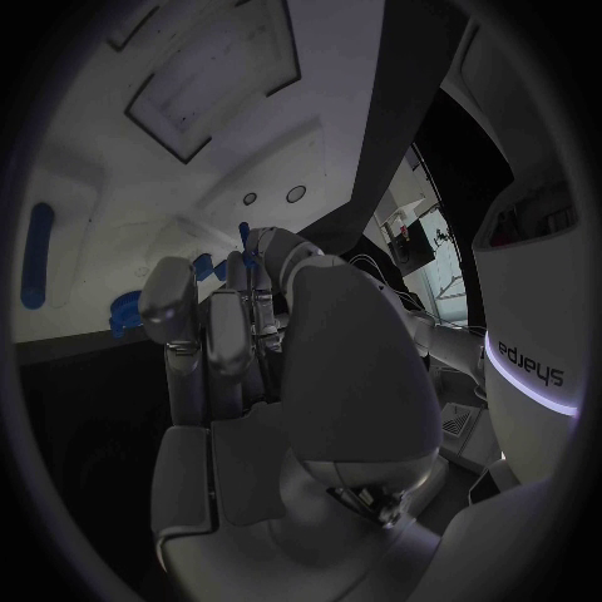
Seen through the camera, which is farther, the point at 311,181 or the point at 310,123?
the point at 311,181

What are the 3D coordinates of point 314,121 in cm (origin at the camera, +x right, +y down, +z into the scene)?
(1.2, -10.3, 9.4)

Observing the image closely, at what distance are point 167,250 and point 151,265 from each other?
0.024 meters

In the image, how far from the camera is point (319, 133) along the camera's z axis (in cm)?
10.5

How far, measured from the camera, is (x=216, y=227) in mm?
144

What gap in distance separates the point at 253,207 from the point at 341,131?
97 millimetres

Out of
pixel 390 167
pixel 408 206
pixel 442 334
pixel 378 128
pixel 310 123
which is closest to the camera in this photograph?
pixel 310 123

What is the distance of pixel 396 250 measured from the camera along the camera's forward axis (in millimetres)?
1570

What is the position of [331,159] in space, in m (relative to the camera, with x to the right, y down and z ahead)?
(0.034, -0.112, 0.143)

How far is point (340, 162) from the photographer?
15.3 centimetres

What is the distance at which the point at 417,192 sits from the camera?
1274mm

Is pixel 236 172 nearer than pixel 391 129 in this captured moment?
Yes

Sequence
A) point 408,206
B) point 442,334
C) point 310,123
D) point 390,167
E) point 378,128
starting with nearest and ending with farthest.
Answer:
point 310,123
point 378,128
point 390,167
point 442,334
point 408,206

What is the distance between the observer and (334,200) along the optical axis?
22.3cm

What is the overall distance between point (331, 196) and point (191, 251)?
0.594ft

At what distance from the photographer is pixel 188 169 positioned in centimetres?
8.2

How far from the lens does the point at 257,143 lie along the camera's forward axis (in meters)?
0.092

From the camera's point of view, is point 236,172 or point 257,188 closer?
point 236,172

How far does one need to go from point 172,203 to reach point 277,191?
9.1 cm

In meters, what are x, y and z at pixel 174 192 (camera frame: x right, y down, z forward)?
(-0.083, -0.059, 0.088)

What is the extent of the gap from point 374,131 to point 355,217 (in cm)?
22.7

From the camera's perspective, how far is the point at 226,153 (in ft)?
0.288

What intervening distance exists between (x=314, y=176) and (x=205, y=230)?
113 mm
